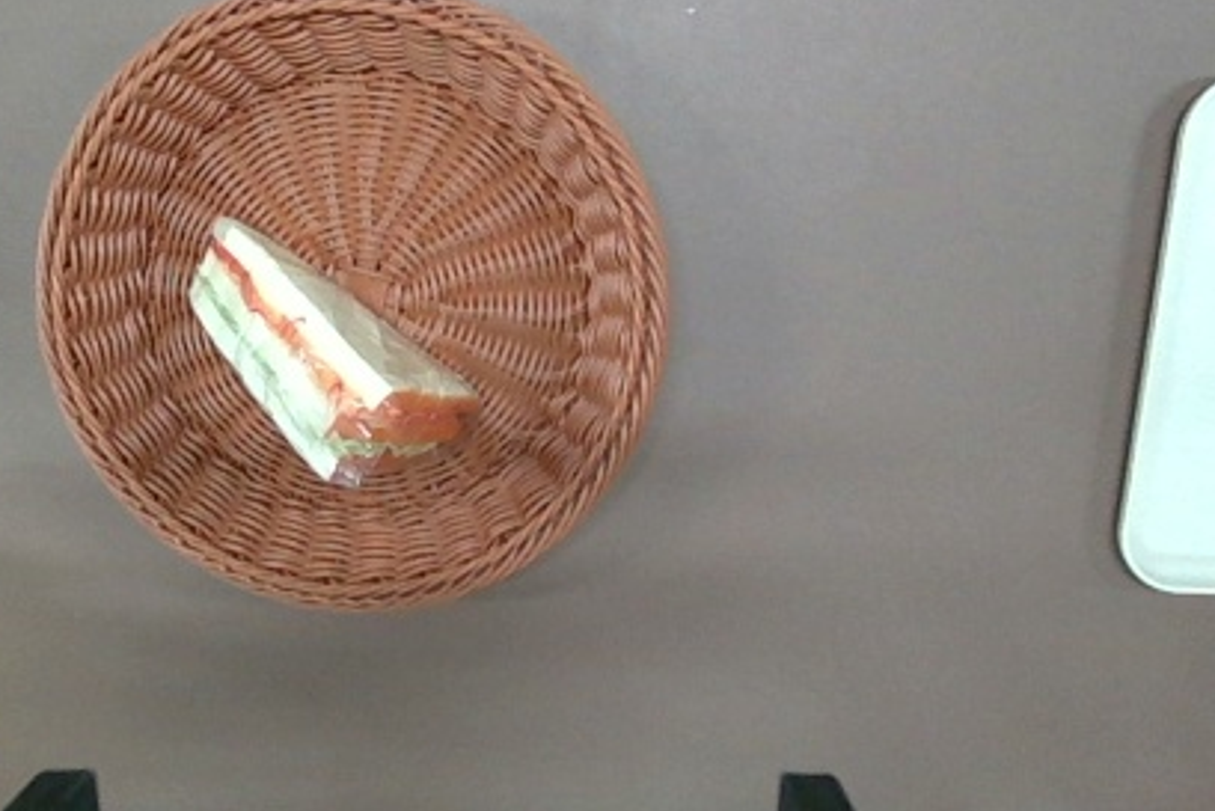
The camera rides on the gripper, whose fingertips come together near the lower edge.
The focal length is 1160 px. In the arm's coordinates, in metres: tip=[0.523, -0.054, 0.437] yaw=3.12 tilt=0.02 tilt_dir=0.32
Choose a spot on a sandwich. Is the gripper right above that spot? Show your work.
Sandwich: pixel (325, 352)
Going straight down, the gripper lands at: (524, 380)
Gap right in the image ≈ -0.082 m
Gap up in the image ≈ 0.025 m
Image right, in the arm's axes = (cos(yaw), sin(yaw)) = (cos(3.12), sin(3.12)) = (-1.000, 0.022)
Image up, in the arm's axes = (-sin(yaw), cos(yaw)) = (-0.022, -1.000)
Move = gap right × image right + gap up × image up = -0.082 × (-1.000, 0.022) + 0.025 × (-0.022, -1.000) = (0.081, -0.027) m
Target = tip + move = (0.523, -0.054) + (0.081, -0.027) = (0.604, -0.081) m
Distance to move = √(0.081² + (-0.027)²) = 0.085 m
Lined up (within 0.02 m)? 0.085 ≥ 0.02, so no
